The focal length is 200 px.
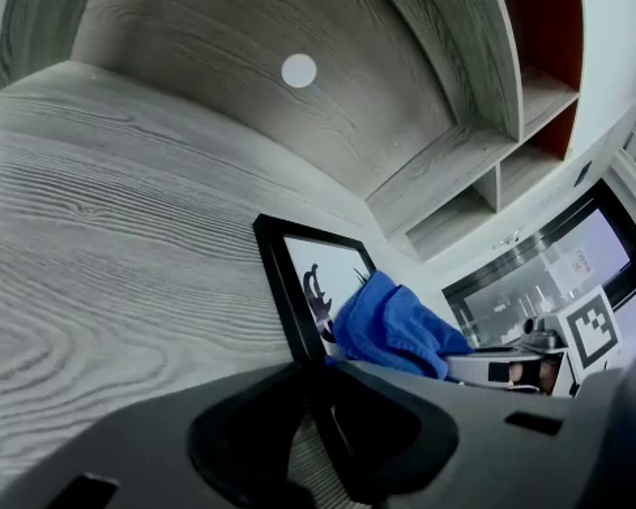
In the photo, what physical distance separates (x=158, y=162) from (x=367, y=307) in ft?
0.658

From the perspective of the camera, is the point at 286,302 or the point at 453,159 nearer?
the point at 286,302

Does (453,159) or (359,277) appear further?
(453,159)

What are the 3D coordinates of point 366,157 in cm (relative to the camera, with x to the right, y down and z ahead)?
(9.8, -20.2, 38.1)

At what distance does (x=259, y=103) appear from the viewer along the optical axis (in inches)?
9.98

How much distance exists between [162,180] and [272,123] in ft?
0.766

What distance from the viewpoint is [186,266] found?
0.098 meters

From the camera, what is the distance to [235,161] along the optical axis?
0.194 metres

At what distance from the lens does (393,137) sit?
1.163 ft

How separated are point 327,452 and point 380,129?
451 millimetres

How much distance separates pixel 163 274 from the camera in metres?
0.087

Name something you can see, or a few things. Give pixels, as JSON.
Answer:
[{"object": "cloth", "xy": [392, 332]}]

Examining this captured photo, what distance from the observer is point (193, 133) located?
17.1cm

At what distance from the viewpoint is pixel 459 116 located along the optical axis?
0.312m

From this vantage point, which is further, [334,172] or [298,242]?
[334,172]

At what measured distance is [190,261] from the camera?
0.101m

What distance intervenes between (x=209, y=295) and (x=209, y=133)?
196 mm

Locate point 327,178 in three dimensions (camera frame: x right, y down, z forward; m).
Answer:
(0.018, -0.152, 0.380)
